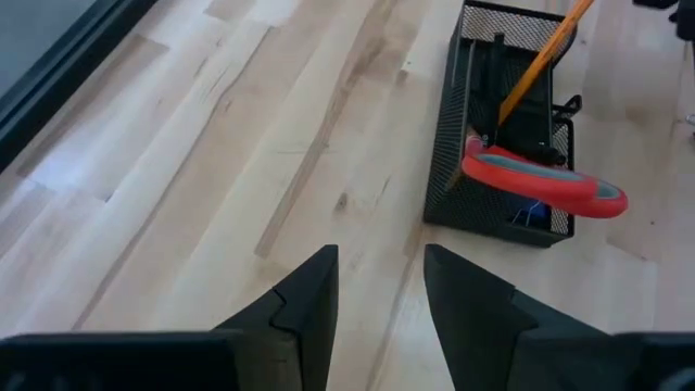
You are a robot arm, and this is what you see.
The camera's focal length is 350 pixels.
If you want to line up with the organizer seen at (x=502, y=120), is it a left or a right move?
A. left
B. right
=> B
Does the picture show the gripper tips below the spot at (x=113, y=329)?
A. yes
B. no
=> B
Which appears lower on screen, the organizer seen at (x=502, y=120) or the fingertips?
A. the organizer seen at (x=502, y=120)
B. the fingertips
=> B
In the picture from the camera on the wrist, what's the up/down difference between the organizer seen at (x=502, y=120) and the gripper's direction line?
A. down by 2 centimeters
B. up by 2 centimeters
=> B
